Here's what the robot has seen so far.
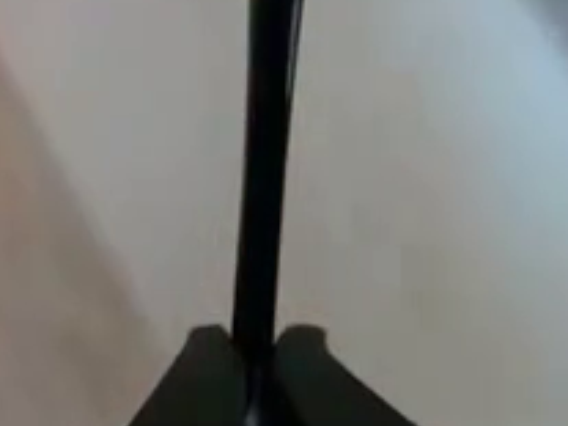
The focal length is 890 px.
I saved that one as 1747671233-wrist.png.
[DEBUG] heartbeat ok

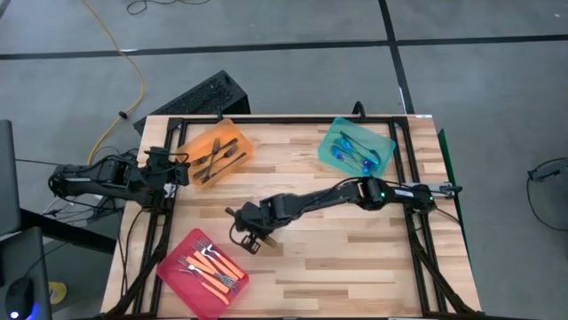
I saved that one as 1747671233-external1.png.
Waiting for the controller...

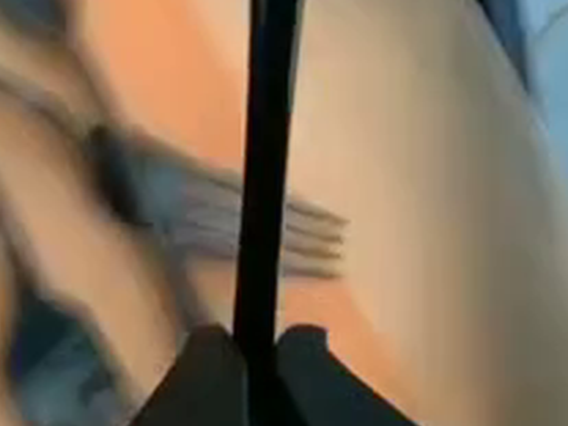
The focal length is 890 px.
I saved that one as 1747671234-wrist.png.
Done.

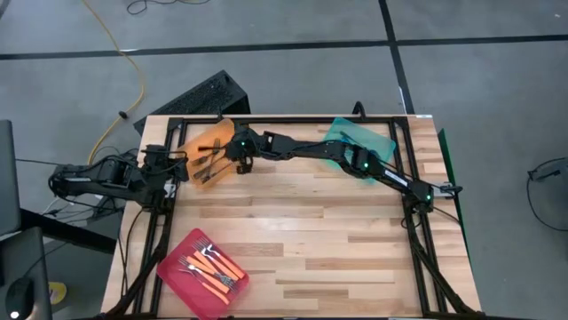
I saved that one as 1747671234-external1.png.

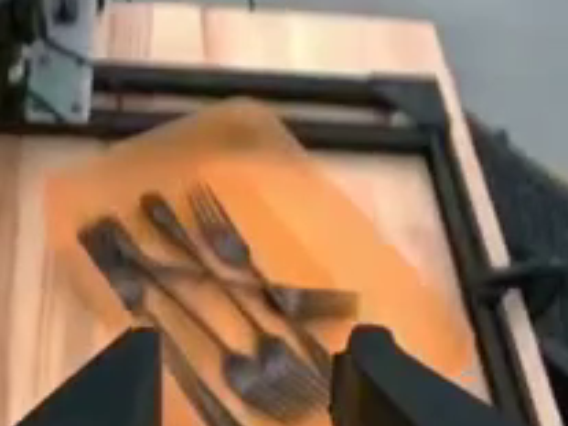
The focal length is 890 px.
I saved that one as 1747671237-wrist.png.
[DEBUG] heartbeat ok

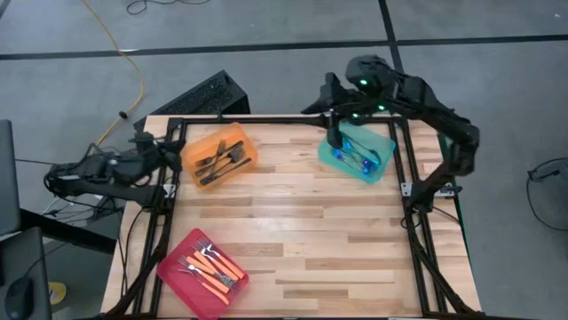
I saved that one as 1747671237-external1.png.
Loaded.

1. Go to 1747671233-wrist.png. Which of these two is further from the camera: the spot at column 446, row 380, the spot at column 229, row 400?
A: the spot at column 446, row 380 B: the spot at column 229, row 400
A
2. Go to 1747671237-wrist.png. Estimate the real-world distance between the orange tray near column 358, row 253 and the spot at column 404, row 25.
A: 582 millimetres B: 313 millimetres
B
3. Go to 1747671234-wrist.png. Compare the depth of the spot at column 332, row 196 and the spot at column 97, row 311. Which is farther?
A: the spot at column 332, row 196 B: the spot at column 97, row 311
A
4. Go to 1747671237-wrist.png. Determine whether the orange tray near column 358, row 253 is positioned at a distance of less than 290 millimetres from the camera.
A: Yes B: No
B
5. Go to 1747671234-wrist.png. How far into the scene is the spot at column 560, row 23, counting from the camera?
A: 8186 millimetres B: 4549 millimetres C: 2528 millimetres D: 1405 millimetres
C
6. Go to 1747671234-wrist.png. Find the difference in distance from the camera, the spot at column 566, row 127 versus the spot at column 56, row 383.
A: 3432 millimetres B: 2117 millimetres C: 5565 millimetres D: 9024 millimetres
B
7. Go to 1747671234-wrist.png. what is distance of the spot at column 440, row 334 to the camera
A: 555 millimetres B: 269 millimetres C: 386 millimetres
B
